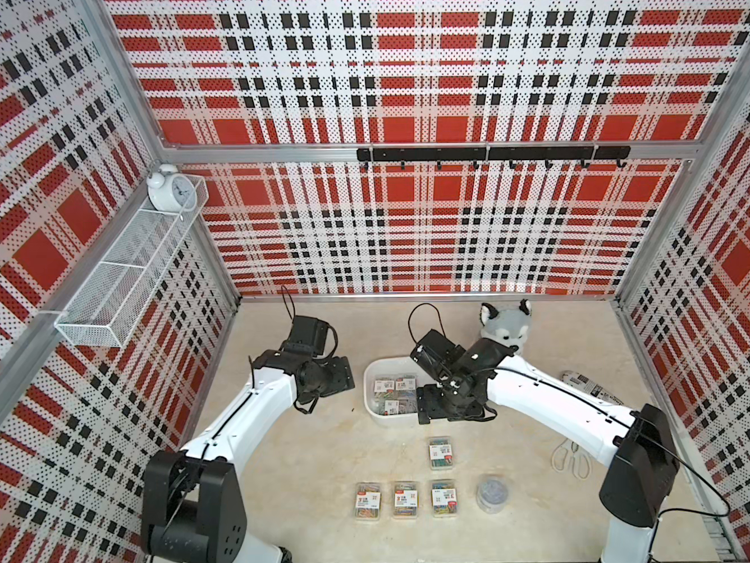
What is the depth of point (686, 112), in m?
0.870
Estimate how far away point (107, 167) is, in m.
0.771
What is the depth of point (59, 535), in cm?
65.6
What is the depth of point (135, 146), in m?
0.853
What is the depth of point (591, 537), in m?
0.828
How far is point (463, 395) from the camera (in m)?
0.605
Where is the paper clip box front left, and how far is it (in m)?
(406, 494), 0.846 m
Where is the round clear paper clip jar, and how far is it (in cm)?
(491, 494), 84.2 cm
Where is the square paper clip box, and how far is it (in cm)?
(444, 495), 84.4 cm
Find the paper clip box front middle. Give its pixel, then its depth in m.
(369, 494), 0.848 m
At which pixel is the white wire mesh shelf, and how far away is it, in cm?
(105, 310), 69.6 cm
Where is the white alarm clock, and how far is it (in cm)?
(169, 190), 81.0 cm
